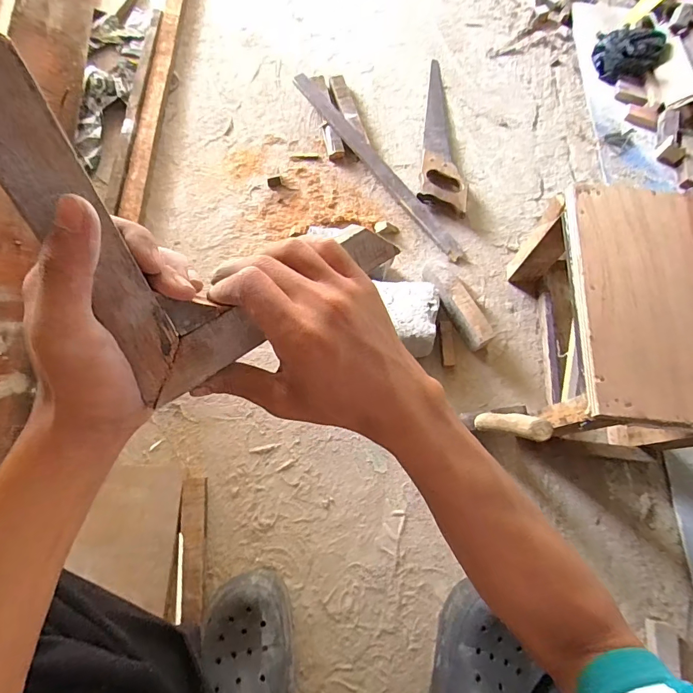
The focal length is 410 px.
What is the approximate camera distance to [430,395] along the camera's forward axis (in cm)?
25.6

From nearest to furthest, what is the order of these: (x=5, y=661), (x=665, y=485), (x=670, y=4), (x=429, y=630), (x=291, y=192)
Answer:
(x=5, y=661) < (x=429, y=630) < (x=665, y=485) < (x=291, y=192) < (x=670, y=4)

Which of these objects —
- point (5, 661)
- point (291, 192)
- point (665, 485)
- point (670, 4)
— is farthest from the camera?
point (670, 4)

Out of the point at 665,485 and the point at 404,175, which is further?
the point at 404,175

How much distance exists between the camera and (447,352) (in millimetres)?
689

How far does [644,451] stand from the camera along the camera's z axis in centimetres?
62.9

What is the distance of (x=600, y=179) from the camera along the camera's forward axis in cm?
81.2

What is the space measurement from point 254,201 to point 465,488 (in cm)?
68.5

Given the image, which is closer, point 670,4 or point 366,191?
point 366,191

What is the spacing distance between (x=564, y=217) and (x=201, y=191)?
24.80 inches

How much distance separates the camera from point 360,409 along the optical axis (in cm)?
24.1

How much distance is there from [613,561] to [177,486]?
2.131ft

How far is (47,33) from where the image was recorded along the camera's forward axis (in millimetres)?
792

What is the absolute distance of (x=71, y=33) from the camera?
843mm

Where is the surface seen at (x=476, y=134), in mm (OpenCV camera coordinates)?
(274, -445, 861)

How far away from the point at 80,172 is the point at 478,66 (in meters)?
1.003

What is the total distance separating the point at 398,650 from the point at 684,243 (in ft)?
2.180

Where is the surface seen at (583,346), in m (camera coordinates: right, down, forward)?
(0.287, 0.000, 0.496)

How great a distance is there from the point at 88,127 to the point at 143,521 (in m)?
0.737

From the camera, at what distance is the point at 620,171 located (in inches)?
32.25

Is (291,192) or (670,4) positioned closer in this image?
(291,192)

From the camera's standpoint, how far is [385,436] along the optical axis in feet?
0.827

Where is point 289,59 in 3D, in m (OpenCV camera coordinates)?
(-0.125, -0.630, 0.898)
